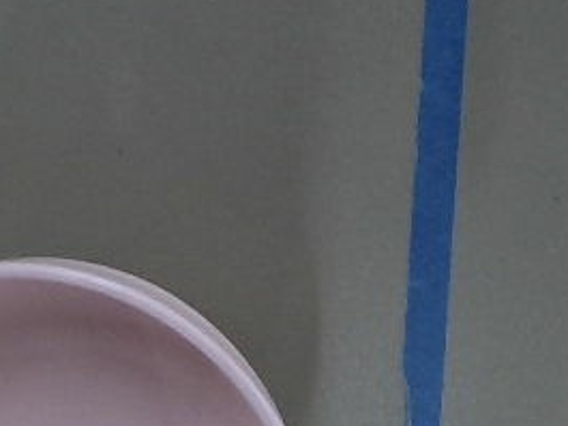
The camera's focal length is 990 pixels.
**Between the surface at 121,219 and the surface at 356,251, what's the distance?
a. 4.4 inches b. 2.4 inches c. 0.7 inches d. 1.3 inches**
b. 2.4 inches

**In this picture, how far from the camera is the surface at 281,200?
a. 10.0 inches b. 18.0 inches**
a. 10.0 inches

**Please determine how far apart the surface at 281,200 and the surface at 129,266 are.
a. 1.7 inches b. 0.8 inches**
a. 1.7 inches

